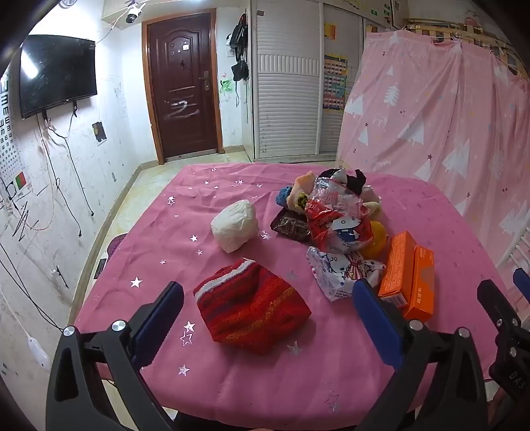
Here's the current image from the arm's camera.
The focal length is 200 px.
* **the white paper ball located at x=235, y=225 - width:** 2 inches.
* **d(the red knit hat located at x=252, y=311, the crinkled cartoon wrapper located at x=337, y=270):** 3 inches.
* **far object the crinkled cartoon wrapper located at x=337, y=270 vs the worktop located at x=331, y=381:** The crinkled cartoon wrapper.
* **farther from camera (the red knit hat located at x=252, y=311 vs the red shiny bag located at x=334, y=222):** The red shiny bag.
